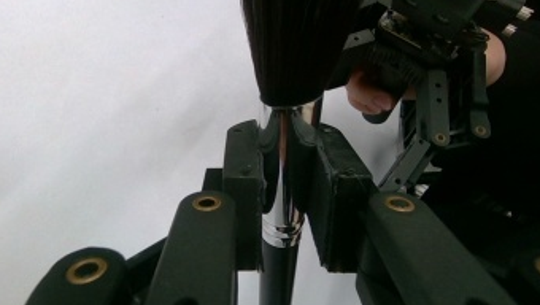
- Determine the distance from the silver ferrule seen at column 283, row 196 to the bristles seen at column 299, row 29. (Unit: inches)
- They're about 1.8in apart.
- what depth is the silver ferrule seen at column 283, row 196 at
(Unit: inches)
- It's roughly 3.8in from the lens.
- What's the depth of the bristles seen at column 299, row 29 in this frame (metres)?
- Maybe 0.073m.
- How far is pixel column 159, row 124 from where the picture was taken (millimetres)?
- I'd estimate 290mm.
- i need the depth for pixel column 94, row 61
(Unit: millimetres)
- It's about 307mm away.
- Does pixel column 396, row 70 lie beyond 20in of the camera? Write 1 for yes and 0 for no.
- 0
